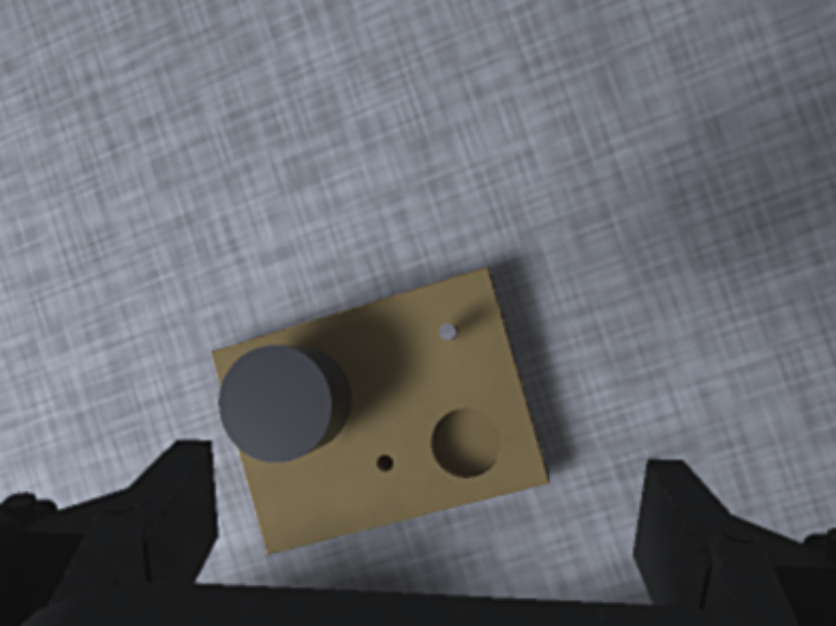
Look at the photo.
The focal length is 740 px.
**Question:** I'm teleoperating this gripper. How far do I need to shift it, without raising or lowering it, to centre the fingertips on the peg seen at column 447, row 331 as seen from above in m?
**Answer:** 0.03 meters

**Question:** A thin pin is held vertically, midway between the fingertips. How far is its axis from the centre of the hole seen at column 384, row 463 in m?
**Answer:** 0.03 meters

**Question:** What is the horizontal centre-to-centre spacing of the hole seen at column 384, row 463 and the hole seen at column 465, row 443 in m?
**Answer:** 0.03 meters

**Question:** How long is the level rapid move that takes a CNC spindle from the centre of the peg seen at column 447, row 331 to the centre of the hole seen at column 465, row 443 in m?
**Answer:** 0.03 meters

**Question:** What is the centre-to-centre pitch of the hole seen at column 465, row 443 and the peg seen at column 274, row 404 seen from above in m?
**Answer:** 0.05 meters

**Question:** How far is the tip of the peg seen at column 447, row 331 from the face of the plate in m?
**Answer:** 0.01 meters

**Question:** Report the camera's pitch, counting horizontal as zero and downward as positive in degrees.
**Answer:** 81 deg

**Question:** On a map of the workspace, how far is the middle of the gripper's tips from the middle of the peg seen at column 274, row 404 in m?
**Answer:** 0.05 meters

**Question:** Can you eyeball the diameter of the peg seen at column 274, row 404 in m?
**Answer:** 0.03 meters

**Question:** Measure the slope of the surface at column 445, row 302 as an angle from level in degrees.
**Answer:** 0 deg

